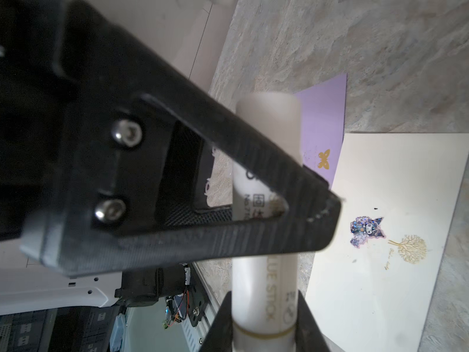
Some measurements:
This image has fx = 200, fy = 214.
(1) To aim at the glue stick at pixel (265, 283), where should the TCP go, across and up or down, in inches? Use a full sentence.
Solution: The planar move that aligns the end effector with the glue stick at pixel (265, 283) is 0.1 inches to the right and 1.3 inches up.
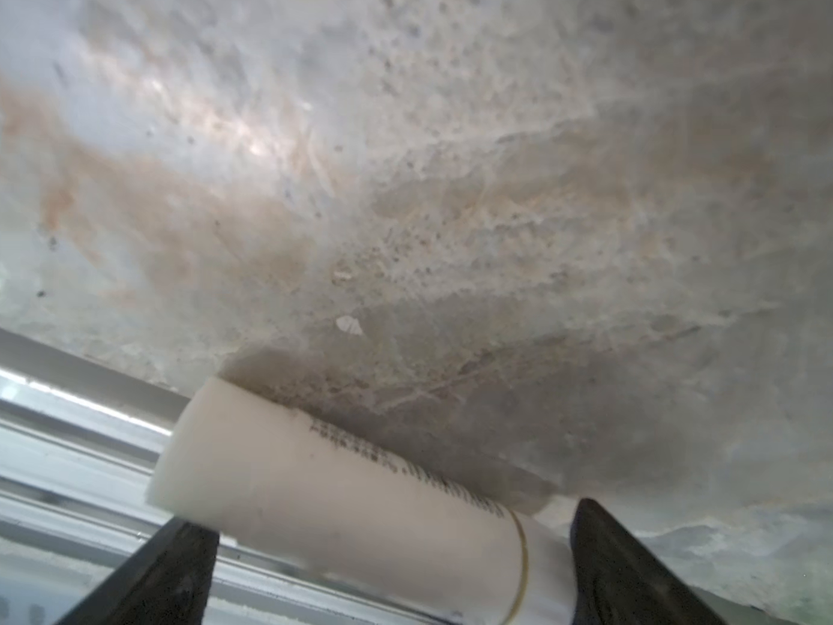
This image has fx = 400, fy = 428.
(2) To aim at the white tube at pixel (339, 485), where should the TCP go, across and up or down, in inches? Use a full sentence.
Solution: The planar move that aligns the end effector with the white tube at pixel (339, 485) is 0.3 inches to the left and 0.9 inches up.
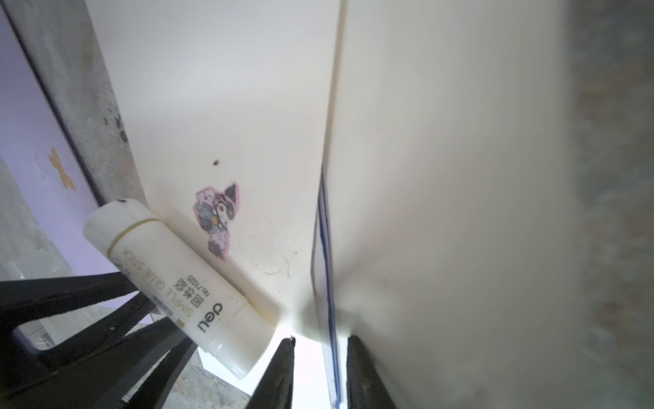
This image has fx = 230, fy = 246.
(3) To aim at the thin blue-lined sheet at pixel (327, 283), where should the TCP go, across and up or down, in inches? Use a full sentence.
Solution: The planar move that aligns the end effector with the thin blue-lined sheet at pixel (327, 283) is 0.2 inches to the right and 1.1 inches up.
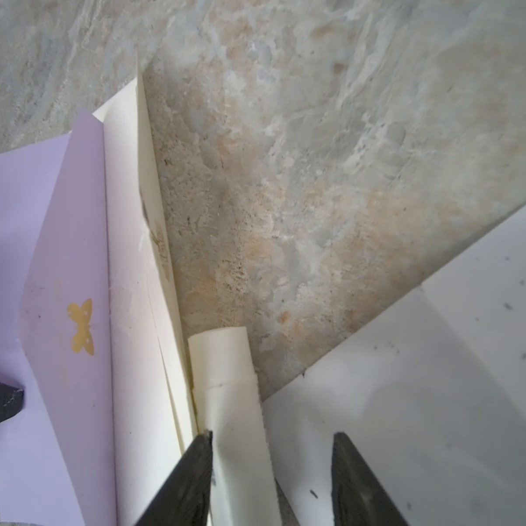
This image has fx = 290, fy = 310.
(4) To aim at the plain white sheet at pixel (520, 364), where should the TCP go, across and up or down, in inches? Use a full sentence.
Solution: The planar move that aligns the end effector with the plain white sheet at pixel (520, 364) is 3.0 inches to the right and 1.1 inches up.
